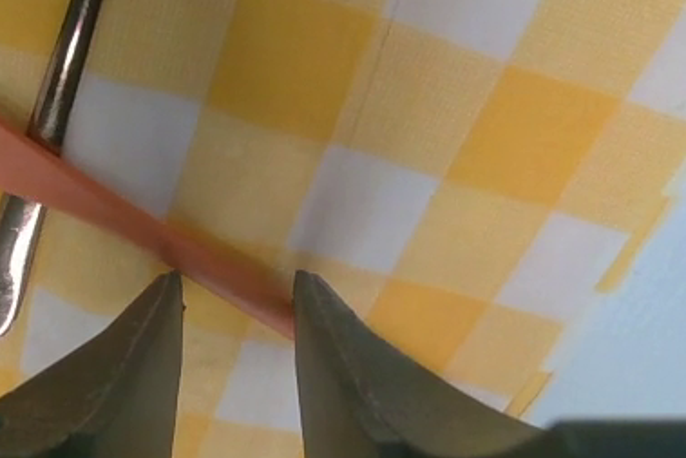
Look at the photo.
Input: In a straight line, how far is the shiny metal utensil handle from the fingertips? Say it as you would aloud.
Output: two inches
